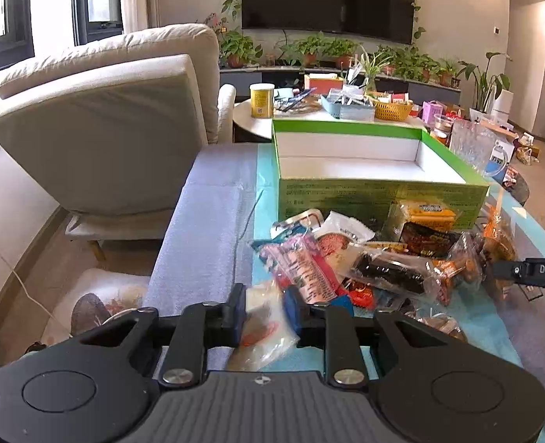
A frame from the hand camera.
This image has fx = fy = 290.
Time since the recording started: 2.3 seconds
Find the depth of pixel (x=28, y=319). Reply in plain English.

Its depth is about 722 mm.

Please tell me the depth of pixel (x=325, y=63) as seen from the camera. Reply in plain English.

Depth: 2263 mm.

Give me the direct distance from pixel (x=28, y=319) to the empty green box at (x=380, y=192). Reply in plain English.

I'd say 1131 mm.

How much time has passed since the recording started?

2.3 seconds have passed since the recording started.

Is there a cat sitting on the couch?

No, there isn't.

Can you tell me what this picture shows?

A black gripper reaches over a blue-grey tabletop holding a pile of shiny wrapped packets and a green box with a white interior, with a beige couch and potted plants behind.

